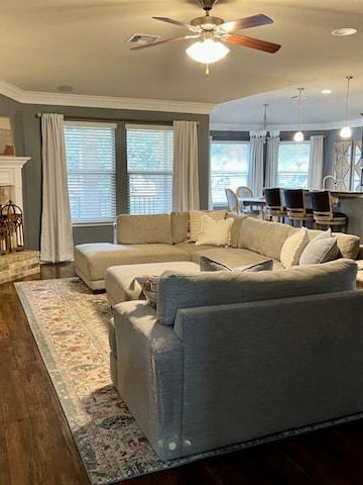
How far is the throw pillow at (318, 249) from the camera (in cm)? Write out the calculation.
Opposite edges: (299, 256), (338, 252)
Actual span ≈ 28.8 cm
Span in pixels = √((338 - 299)² + (256 - 252)²) = 39 px
Focal length ≈ 470 px
Depth = focal length · actual span / span in pixels = 470 · 28.8 / 39 = 347.1 cm
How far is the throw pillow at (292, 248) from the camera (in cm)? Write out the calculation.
Opposite edges: (304, 227), (283, 267)
Actual span ≈ 39.2 cm
Span in pixels = √((304 - 283)² + (267 - 227)²) = 45 px
Depth = focal length · actual span / span in pixels = 470 · 39.2 / 45 = 409.4 cm
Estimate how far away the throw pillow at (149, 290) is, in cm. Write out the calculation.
Opposite edges: (153, 275), (153, 307)
Actual span ≈ 16.8 cm
Span in pixels = 307 - 275 = 32 px
Depth = focal length · actual span / span in pixels = 470 · 16.8 / 32 = 246.8 cm
